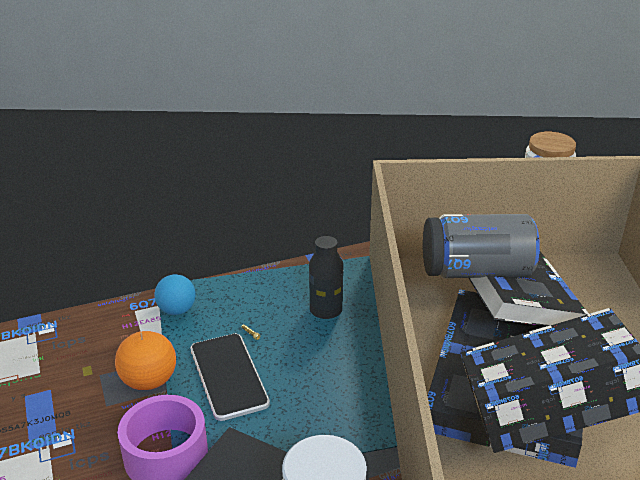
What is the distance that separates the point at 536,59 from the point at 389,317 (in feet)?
9.61

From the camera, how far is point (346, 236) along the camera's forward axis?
2.85 m

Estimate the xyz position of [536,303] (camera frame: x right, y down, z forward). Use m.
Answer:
(0.260, 0.076, 0.926)

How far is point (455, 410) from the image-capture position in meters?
0.88

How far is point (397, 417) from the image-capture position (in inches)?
34.68

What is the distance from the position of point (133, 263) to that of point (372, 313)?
1773mm

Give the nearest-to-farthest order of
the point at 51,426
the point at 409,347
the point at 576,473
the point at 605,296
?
the point at 409,347
the point at 576,473
the point at 51,426
the point at 605,296

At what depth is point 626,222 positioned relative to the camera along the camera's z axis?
1177 millimetres

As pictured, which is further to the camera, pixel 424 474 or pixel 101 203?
pixel 101 203

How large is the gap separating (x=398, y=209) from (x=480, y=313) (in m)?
0.21

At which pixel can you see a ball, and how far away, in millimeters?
(175, 294), 1053 millimeters

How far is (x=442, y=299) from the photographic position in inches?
43.86

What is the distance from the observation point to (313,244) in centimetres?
280.2

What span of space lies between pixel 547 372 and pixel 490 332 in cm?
21.2

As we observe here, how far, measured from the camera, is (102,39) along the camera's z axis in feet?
11.80

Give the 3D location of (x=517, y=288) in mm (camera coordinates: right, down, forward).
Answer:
(241, 59, 941)

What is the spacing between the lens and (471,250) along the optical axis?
91.9 cm

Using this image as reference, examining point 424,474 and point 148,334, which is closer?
point 424,474
